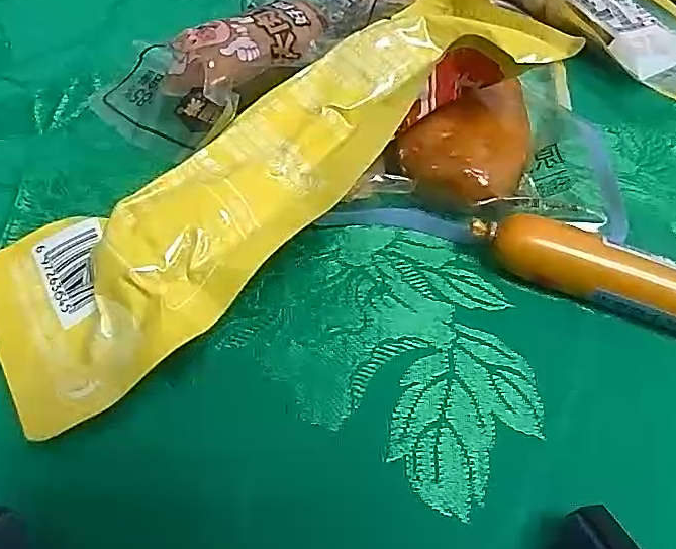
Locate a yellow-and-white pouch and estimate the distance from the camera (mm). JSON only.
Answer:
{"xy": [601, 16], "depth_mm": 221}

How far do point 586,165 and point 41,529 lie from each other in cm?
17.4

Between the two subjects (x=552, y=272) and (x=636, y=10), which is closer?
(x=552, y=272)

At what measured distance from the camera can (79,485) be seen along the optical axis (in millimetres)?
109

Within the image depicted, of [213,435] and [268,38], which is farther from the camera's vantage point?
[268,38]

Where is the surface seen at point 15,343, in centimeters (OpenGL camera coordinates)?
(-6.9, -1.4, -12.1)

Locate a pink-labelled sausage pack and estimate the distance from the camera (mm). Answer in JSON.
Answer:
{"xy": [237, 46], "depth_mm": 171}

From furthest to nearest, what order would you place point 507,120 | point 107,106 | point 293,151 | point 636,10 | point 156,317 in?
point 636,10 → point 107,106 → point 507,120 → point 293,151 → point 156,317

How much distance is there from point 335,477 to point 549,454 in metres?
0.045

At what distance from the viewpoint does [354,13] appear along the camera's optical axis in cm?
21.1

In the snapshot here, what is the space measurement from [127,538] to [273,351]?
0.050 m

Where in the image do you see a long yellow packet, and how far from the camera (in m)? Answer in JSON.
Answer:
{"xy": [218, 183], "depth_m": 0.131}

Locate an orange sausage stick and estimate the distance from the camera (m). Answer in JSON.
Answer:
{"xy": [643, 284], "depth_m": 0.138}

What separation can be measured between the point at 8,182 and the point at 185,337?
3.68 inches

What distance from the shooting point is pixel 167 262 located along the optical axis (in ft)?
0.397

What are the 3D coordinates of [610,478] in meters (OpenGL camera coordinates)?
(0.058, -0.041, -0.117)

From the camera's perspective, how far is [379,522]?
4.31 inches

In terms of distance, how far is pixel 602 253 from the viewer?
5.57 inches

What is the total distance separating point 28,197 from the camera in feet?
0.532

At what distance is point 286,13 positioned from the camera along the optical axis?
0.187 metres

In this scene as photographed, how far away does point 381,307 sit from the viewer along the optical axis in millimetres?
143

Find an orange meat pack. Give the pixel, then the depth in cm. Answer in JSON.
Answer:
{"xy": [467, 136], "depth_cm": 15.7}
